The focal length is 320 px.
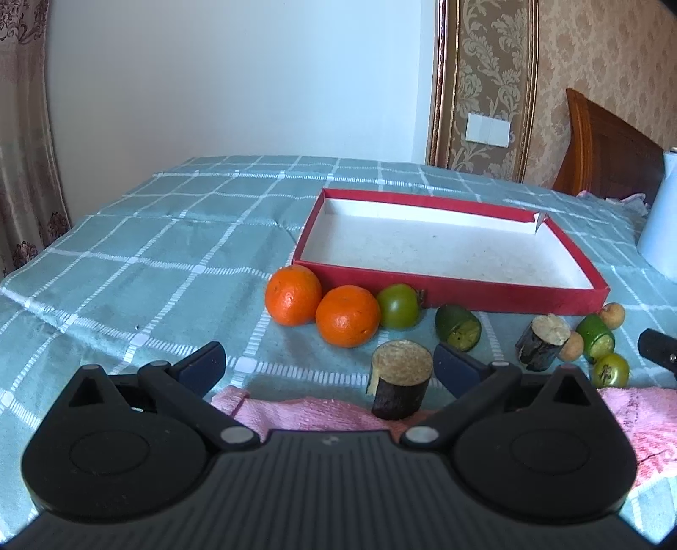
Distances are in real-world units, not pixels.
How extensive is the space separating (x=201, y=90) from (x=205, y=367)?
2.964ft

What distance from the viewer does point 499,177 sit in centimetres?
92.4

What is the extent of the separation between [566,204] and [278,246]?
63.4 centimetres

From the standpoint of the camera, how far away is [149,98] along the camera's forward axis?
729 millimetres

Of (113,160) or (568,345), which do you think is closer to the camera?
(568,345)

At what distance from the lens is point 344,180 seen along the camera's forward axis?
1.797 ft

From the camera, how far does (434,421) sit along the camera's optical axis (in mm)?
66

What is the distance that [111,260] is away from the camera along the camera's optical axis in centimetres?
29.7

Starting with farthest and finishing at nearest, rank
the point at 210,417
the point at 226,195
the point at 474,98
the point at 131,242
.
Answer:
1. the point at 474,98
2. the point at 226,195
3. the point at 131,242
4. the point at 210,417

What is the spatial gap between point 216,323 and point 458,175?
59.9 cm

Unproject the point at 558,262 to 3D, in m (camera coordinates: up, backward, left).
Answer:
(0.006, -0.321, -0.287)

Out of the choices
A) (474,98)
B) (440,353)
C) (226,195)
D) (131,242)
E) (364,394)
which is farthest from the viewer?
(474,98)

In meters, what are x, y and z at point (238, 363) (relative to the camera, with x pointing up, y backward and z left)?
(-0.063, -0.196, 0.060)

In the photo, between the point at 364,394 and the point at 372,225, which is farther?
the point at 372,225

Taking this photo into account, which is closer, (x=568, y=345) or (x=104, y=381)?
(x=104, y=381)

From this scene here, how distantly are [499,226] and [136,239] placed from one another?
475 mm

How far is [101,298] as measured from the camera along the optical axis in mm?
239

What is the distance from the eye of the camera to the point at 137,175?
2.751 ft

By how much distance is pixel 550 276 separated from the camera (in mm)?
296

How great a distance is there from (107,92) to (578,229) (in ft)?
4.10

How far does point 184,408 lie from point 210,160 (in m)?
0.73

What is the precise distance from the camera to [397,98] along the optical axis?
836 mm

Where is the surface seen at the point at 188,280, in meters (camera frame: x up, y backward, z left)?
(-0.012, -0.274, 0.131)
